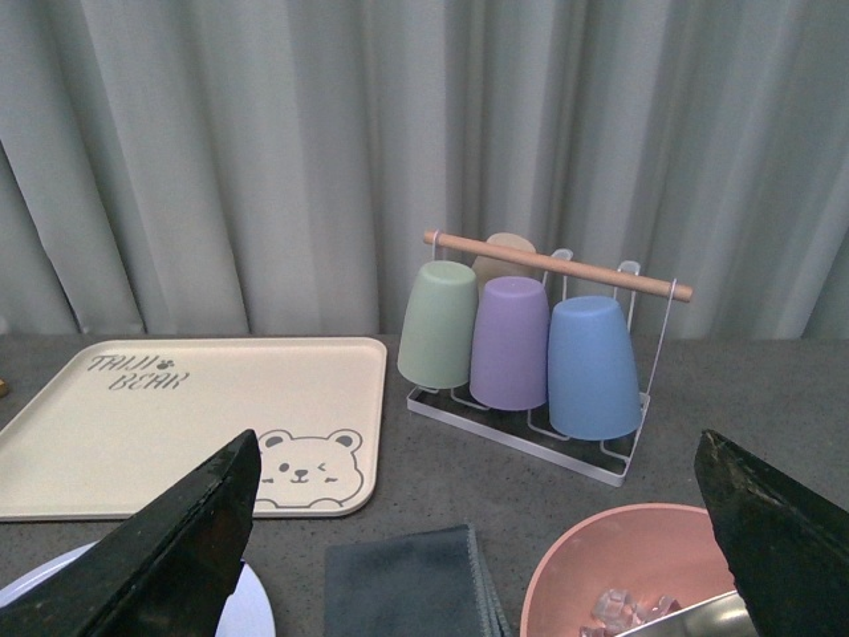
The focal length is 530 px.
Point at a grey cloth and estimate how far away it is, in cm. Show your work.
Location: (417, 584)
Opposite edges: (325, 580), (491, 580)
Size in the image = 491 - 325 = 166 px
Physical size: about 12.1 cm
Distance = focal length * physical size / size in the image = 530 * 12.1 / 166 = 38.6 cm
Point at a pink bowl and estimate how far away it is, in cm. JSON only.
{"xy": [646, 550], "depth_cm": 33.9}
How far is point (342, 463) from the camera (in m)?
0.495
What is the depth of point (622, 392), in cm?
42.5
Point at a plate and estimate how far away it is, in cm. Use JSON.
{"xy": [246, 616], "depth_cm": 34.6}
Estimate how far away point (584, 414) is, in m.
0.432
